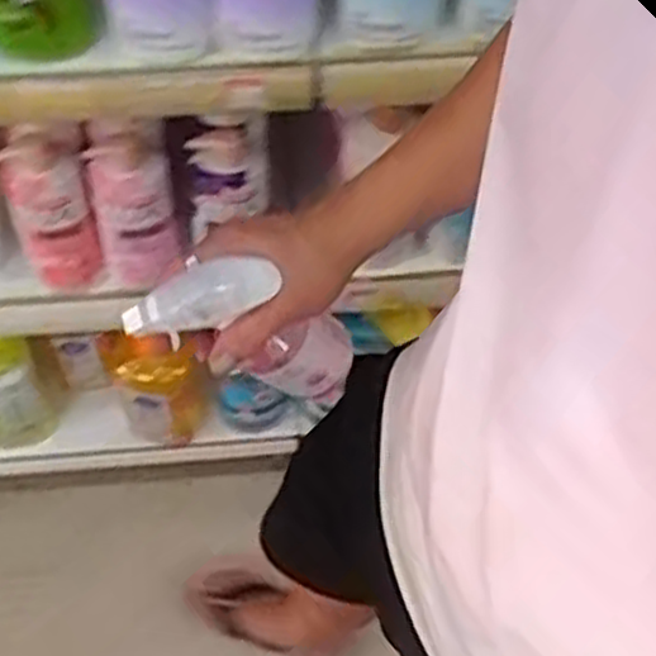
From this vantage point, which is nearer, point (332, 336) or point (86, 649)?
point (332, 336)

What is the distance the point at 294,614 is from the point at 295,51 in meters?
0.82

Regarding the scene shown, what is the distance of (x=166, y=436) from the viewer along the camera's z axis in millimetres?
1335

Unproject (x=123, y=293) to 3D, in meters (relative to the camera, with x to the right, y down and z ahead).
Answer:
(-0.248, -0.042, 1.128)

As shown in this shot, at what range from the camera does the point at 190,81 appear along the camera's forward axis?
81.7cm

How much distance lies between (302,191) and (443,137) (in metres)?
0.63

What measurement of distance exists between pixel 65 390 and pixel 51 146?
534 mm

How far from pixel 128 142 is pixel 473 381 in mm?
614

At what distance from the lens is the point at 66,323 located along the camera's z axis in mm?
1162

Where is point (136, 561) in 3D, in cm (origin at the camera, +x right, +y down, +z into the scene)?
(-29.8, 36.0, 147.7)

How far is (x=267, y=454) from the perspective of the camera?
1.43 m

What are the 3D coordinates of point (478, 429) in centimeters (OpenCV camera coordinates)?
(6.9, 4.6, 44.3)

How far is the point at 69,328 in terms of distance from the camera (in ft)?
3.85

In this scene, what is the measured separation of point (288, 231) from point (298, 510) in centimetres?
33.4

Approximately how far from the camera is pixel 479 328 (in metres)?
0.44

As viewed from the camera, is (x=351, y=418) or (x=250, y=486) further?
(x=250, y=486)

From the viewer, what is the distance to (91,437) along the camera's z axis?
53.67 inches

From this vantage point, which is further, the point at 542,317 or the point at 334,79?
the point at 334,79

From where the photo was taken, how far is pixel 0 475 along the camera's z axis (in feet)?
4.66

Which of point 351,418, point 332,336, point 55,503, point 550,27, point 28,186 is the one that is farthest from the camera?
point 55,503

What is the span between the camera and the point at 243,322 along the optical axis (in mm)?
576

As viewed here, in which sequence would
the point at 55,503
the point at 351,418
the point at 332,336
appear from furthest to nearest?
the point at 55,503, the point at 351,418, the point at 332,336

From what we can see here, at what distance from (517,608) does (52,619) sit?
115.2 cm
